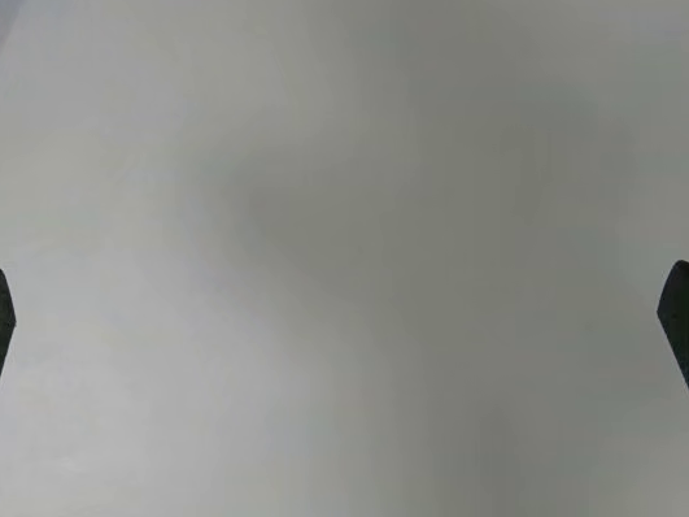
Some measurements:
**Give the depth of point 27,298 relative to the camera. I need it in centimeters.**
roughly 29cm

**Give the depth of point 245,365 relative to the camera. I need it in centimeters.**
roughly 30cm

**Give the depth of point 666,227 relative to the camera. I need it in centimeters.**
roughly 32cm

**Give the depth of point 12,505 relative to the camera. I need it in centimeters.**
roughly 28cm

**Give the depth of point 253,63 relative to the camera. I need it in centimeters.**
roughly 30cm

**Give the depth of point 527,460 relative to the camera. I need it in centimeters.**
roughly 31cm

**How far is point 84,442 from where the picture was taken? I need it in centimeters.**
roughly 29cm

